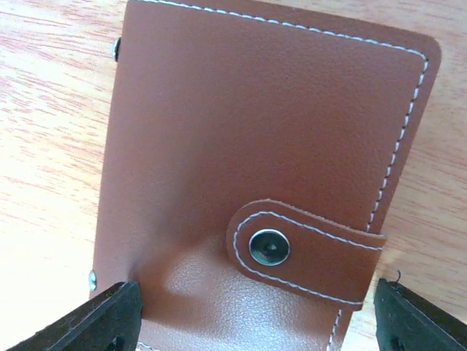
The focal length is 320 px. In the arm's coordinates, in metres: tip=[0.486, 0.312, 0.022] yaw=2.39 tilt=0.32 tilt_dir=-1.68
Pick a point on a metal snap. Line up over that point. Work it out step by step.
Metal snap: at (268, 245)
Where the gripper would land: (257, 297)
Offset right in the picture ≈ 0.006 m
Offset up in the picture ≈ 0.023 m
Picture right, in the arm's axes = (cos(yaw), sin(yaw)) = (cos(2.39), sin(2.39)) = (-0.731, 0.683)
Picture up, in the arm's axes = (-sin(yaw), cos(yaw)) = (-0.683, -0.731)
Move = offset right · picture right + offset up · picture up = 0.006 · (-0.731, 0.683) + 0.023 · (-0.683, -0.731) = (-0.020, -0.013) m
New position = tip + move = (0.486, 0.312) + (-0.020, -0.013) = (0.466, 0.299) m
Length of the move = √((-0.020)² + (-0.013)²) = 0.024 m
Lined up before moving (within 0.02 m)? 0.024 ≥ 0.02, so no
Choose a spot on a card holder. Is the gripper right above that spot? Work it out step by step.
Card holder: at (265, 119)
Where the gripper would land: (257, 297)
Offset right in the picture ≈ 0.005 m
Offset up in the picture ≈ 0.052 m
Picture right, in the arm's axes = (cos(yaw), sin(yaw)) = (cos(2.39), sin(2.39)) = (-0.731, 0.683)
Picture up, in the arm's axes = (-sin(yaw), cos(yaw)) = (-0.683, -0.731)
Move = offset right · picture right + offset up · picture up = 0.005 · (-0.731, 0.683) + 0.052 · (-0.683, -0.731) = (-0.039, -0.035) m
New position = tip + move = (0.486, 0.312) + (-0.039, -0.035) = (0.447, 0.277) m
Length of the move = √((-0.039)² + (-0.035)²) = 0.052 m
Lined up (within 0.02 m)? 0.052 ≥ 0.02, so no
